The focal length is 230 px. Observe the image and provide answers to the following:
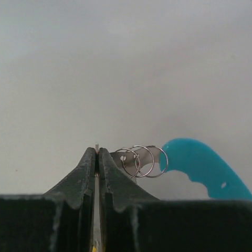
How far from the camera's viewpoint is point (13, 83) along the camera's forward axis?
0.924ft

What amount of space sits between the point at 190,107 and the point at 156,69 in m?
0.078

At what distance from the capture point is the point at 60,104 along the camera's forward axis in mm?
284

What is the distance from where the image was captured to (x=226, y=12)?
0.472 m

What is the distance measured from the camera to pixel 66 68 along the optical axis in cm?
31.4

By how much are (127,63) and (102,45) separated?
0.050 metres

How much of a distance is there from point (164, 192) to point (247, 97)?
0.212 metres

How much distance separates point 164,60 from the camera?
1.206 ft

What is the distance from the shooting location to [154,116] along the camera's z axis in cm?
31.1

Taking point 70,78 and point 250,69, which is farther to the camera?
point 250,69

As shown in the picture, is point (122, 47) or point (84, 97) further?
point (122, 47)

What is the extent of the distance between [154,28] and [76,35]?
0.456ft

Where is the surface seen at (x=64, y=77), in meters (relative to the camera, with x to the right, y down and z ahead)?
(-0.086, -0.068, 0.306)

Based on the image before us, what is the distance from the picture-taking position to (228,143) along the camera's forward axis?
319 millimetres

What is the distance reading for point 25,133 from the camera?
254 mm

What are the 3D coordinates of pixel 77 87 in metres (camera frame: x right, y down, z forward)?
(-0.067, -0.053, 0.304)

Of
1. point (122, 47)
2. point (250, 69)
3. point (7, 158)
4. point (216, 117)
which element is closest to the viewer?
point (7, 158)

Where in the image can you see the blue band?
[200, 167]
